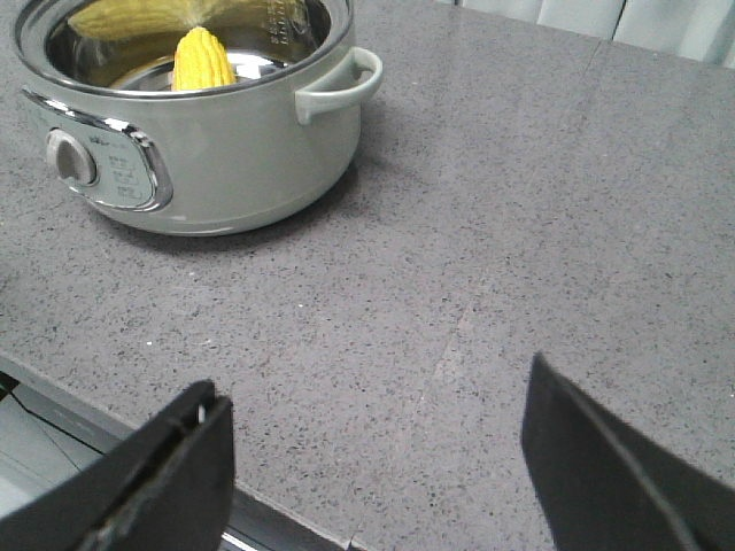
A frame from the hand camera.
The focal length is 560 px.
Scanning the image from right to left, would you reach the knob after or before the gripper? after
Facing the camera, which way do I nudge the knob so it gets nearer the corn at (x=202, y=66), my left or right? left
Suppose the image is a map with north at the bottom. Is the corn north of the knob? no
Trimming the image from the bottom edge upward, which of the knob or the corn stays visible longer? the corn
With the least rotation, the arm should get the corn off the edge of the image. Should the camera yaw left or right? right
